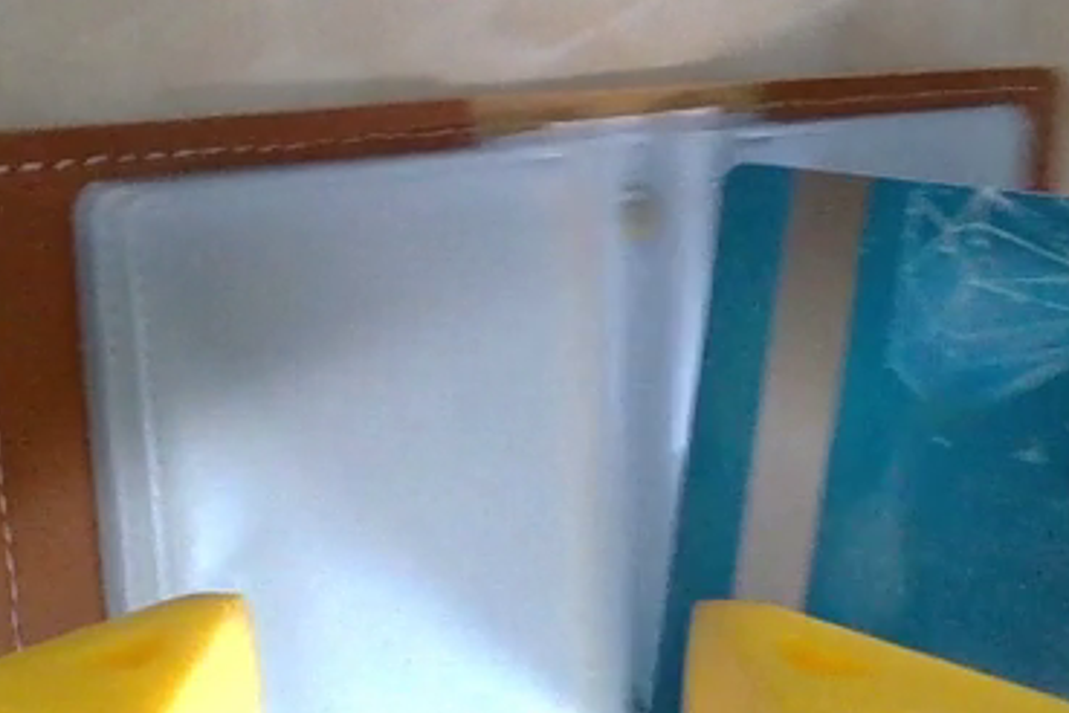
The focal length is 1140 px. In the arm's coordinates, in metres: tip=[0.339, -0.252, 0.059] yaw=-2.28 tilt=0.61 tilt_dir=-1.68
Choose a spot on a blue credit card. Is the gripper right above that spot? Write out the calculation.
Blue credit card: pixel (922, 357)
Going straight down, the gripper lands at: (317, 525)
Error right in the picture ≈ 0.067 m
Error up in the picture ≈ 0.015 m
Picture right, in the arm's axes = (cos(yaw), sin(yaw)) = (cos(-2.28), sin(-2.28)) = (-0.651, -0.759)
Picture up, in the arm's axes = (-sin(yaw), cos(yaw)) = (0.759, -0.651)
Move = error right · picture right + error up · picture up = 0.067 · (-0.651, -0.759) + 0.015 · (0.759, -0.651) = (-0.032, -0.061) m
Target = tip + move = (0.339, -0.252) + (-0.032, -0.061) = (0.307, -0.313) m
Length of the move = √((-0.032)² + (-0.061)²) = 0.069 m
Lined up (within 0.02 m)? 0.069 ≥ 0.02, so no
